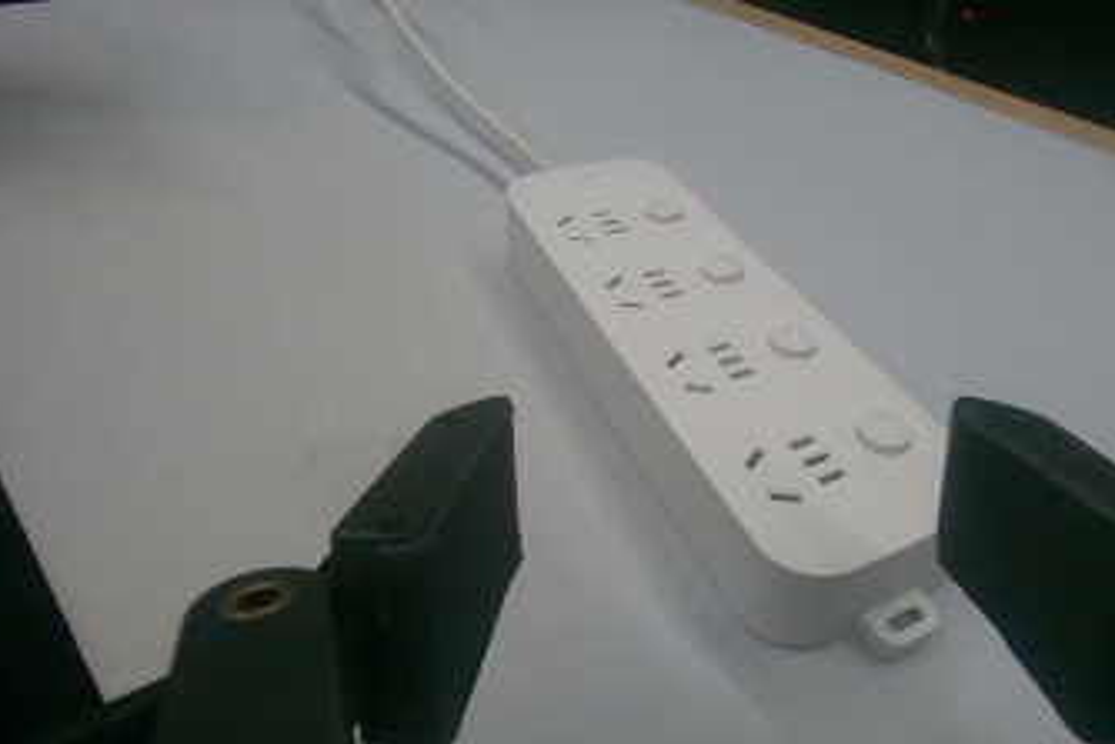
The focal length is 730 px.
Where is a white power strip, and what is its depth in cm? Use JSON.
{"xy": [786, 445], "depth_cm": 17.9}
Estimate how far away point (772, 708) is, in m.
0.165
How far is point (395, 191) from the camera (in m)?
0.325
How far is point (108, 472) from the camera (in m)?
0.202
